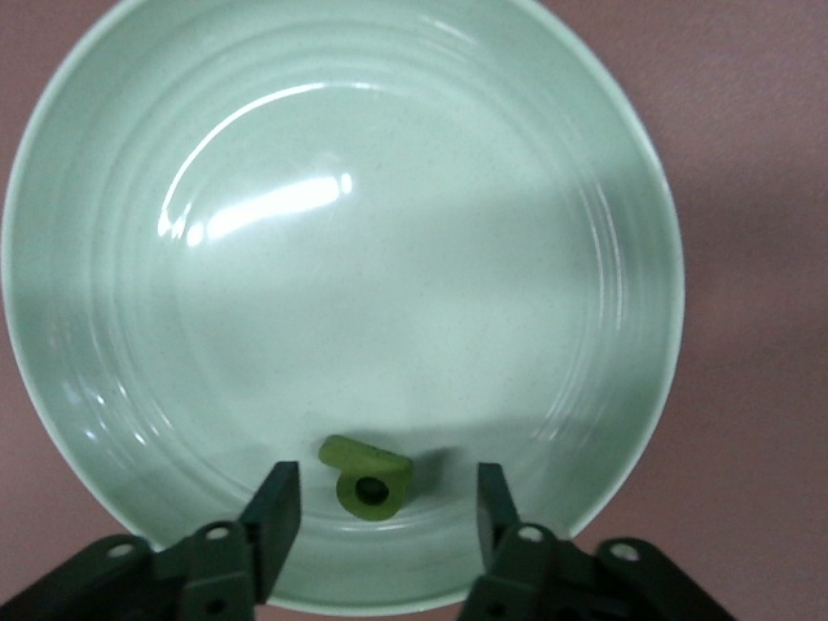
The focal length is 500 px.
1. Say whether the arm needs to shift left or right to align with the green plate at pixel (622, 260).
Right.
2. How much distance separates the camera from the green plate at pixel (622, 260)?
Roughly 144 millimetres.
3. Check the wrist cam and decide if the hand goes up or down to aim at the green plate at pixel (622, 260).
Up.
